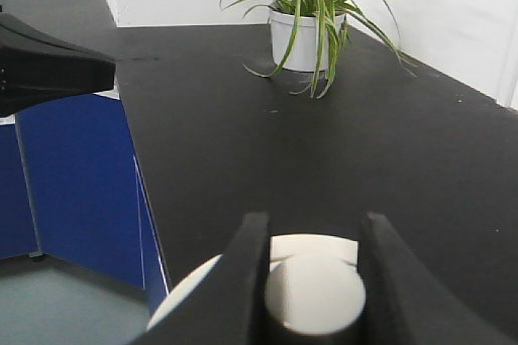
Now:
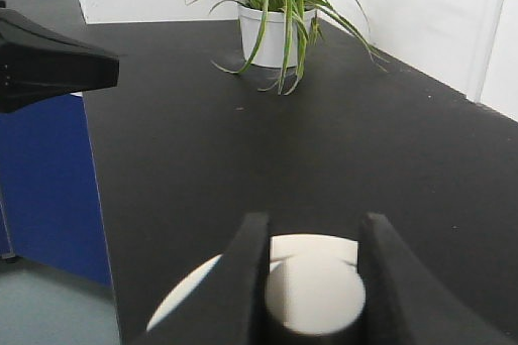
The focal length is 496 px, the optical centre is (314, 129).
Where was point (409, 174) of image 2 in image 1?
[445, 177]
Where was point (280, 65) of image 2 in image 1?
[312, 68]
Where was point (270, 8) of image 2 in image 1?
[302, 13]
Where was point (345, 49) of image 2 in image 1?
[373, 54]
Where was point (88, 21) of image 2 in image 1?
[119, 25]
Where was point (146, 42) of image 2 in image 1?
[178, 46]
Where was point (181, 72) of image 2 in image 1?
[213, 74]
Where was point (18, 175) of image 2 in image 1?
[50, 174]
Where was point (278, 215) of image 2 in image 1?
[318, 215]
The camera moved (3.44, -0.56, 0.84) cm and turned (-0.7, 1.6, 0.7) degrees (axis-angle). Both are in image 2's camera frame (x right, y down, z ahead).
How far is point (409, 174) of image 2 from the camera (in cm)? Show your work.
In image 1: (445, 177)
Lens distortion: small
With the camera's turn undone = (445, 177) rotated by (0.7, -1.6, -0.7) degrees = (431, 169)
Disparity in x = 431 - 409 = 22 px
Pixels from centre = 431 - 314 = 117 px
Depth = (focal length · move right - pixels from centre · move ahead) / disparity = (496 · 3.44 - 117 · 0.84) / 22 = (1706.24 - 98.28) / 22 = 1607.96 / 22 = 73.1 cm
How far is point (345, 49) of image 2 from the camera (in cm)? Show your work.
In image 1: (373, 54)
Lens distortion: small
With the camera's turn undone = (373, 54) rotated by (0.7, -1.6, -0.7) degrees = (358, 47)
Disparity in x = 358 - 345 = 13 px
Pixels from centre = 358 - 314 = 44 px
Depth = (focal length · move right - pixels from centre · move ahead) / disparity = (496 · 3.44 - 44 · 0.84) / 13 = (1706.24 - 36.96) / 13 = 1669.28 / 13 = 128.4 cm
